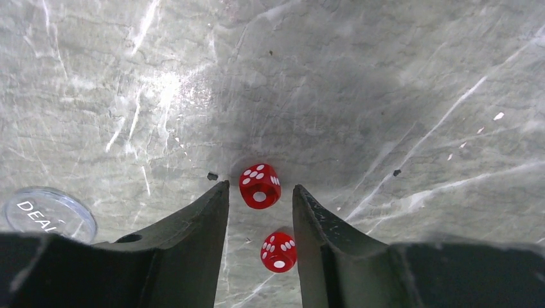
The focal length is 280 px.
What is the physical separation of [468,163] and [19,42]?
227 mm

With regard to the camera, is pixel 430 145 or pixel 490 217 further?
pixel 490 217

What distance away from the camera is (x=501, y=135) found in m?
0.14

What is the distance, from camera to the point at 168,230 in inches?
3.26

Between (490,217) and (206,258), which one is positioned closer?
(206,258)

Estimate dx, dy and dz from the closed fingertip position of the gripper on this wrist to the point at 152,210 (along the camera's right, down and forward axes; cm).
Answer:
(-6.7, 1.6, 1.9)

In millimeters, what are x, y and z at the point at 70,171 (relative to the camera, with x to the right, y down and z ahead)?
(-112, 9, 153)

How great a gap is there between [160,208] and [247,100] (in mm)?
89

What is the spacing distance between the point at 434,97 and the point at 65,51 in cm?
17.0

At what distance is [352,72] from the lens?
0.413 feet

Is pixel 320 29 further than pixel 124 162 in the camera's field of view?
No

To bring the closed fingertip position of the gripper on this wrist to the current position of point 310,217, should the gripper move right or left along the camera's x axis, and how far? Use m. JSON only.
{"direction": "right", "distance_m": 0.019}

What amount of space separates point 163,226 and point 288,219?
9.9cm

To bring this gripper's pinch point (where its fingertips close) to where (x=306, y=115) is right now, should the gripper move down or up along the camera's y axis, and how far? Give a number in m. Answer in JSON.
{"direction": "up", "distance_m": 0.037}

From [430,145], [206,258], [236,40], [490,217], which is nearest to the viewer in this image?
[206,258]

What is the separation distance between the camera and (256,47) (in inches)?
4.73

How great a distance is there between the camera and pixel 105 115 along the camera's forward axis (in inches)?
5.35

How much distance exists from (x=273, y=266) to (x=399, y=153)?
9.9 cm

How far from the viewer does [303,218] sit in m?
0.10

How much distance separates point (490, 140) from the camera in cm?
14.5

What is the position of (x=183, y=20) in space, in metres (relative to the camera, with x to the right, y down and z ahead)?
(-0.037, -0.056, 0.114)

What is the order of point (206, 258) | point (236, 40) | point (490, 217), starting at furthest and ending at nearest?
1. point (490, 217)
2. point (236, 40)
3. point (206, 258)

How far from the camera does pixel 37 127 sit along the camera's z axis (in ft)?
0.46

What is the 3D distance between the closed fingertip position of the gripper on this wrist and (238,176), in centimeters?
1.5

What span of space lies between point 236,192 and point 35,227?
129mm

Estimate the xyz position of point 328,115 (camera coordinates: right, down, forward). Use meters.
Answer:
(0.028, -0.020, 0.137)

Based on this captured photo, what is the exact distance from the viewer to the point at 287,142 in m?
0.14
